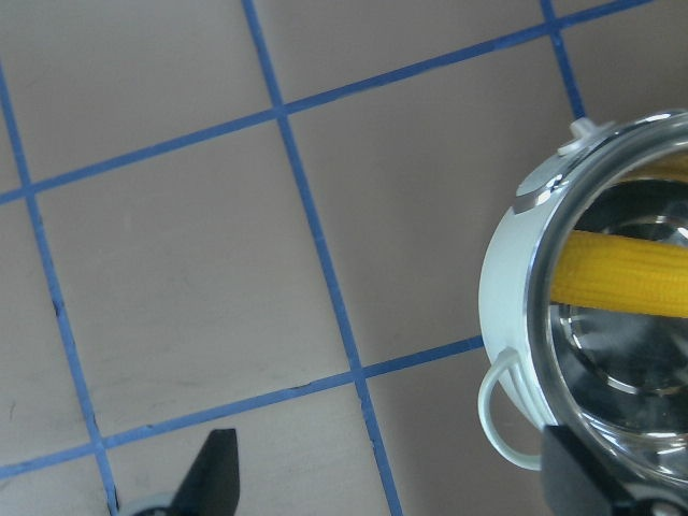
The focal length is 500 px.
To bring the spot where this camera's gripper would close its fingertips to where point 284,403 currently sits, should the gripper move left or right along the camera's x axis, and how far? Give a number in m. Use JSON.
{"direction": "left", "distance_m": 0.067}

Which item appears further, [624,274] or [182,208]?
[182,208]

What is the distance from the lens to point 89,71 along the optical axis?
1.461 feet

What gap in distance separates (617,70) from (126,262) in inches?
17.80

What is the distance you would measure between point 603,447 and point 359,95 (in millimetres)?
319

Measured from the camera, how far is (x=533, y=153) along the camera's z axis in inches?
16.46

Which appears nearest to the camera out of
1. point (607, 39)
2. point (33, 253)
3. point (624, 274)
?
point (624, 274)

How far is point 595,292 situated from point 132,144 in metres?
0.391

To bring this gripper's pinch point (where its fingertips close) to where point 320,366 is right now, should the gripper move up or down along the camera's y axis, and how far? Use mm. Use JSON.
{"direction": "down", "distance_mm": 35}

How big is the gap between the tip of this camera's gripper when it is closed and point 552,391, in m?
0.162

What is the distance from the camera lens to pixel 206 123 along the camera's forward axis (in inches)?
17.20

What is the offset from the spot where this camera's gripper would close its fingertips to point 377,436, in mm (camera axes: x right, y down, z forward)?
(13, 95, 262)

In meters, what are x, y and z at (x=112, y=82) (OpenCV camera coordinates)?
(-0.211, -0.156, 0.444)

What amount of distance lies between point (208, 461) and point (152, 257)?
0.346 m

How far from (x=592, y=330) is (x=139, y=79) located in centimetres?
43.4

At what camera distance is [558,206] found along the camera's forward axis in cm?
28.9

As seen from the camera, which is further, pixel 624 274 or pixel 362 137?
pixel 362 137

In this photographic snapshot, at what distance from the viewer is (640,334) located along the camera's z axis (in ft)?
1.212

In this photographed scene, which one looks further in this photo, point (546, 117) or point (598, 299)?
point (546, 117)

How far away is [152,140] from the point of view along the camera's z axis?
440 mm

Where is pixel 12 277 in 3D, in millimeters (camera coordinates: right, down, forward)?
(-303, 19, 446)

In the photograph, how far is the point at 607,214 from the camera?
0.368 meters

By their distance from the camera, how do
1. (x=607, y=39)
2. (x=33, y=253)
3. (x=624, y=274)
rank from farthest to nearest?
(x=33, y=253), (x=607, y=39), (x=624, y=274)

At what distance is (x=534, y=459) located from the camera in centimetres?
29.7

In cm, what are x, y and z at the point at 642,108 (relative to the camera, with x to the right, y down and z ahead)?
(24.5, -12.4, 41.3)

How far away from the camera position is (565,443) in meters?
0.132

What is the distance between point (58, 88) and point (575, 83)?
1.488 ft
